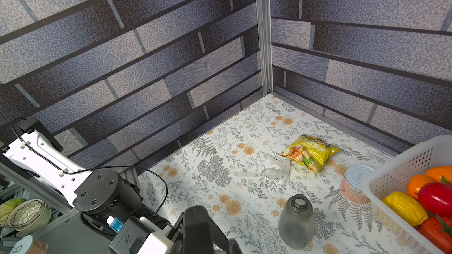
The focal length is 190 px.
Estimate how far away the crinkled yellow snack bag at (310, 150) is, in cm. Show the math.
True span ≈ 10.5 cm
Edge pixels: (303, 165), (318, 137)
Span in pixels = √((318 - 303)² + (165 - 137)²) = 32 px
Depth = focal length · true span / span in pixels = 190 · 10.5 / 32 = 62.3 cm
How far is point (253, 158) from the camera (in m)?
0.68
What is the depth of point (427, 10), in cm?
39.5
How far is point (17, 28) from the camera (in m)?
0.47
